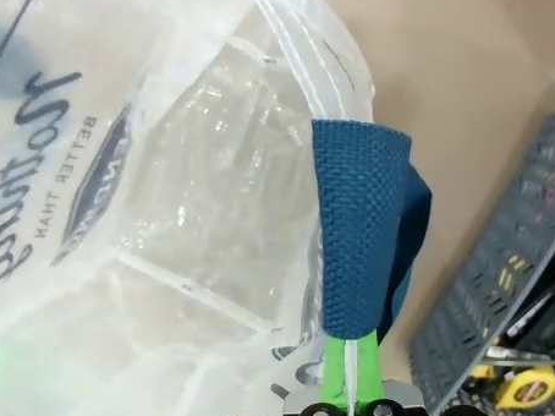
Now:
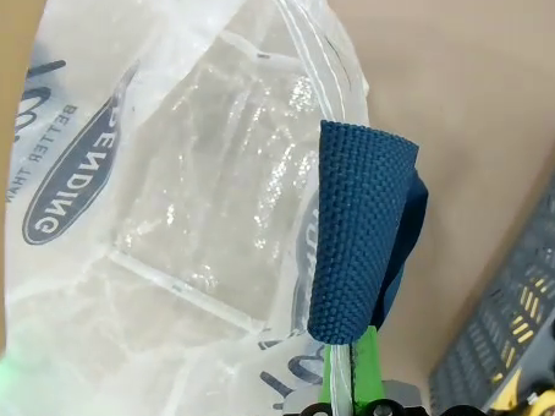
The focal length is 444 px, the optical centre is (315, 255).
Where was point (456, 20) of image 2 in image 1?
[436, 9]
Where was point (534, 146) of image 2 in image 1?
[507, 129]
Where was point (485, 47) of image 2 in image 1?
[464, 35]
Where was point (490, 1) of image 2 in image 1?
out of view
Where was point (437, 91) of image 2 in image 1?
[416, 77]
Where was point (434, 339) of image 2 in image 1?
[412, 309]
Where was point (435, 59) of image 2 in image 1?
[416, 46]
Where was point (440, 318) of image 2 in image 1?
[418, 290]
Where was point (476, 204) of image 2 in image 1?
[451, 184]
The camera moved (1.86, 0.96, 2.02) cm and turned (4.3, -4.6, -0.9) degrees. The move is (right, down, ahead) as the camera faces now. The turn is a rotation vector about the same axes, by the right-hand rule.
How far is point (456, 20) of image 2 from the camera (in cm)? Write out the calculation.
Same point in image 1: (436, 9)
Lens distortion: too large to triangulate
Depth by eye ≈ 32.5 cm
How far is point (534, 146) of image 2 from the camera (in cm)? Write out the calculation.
Same point in image 1: (507, 129)
Lens distortion: too large to triangulate
Depth by eye ≈ 34.2 cm
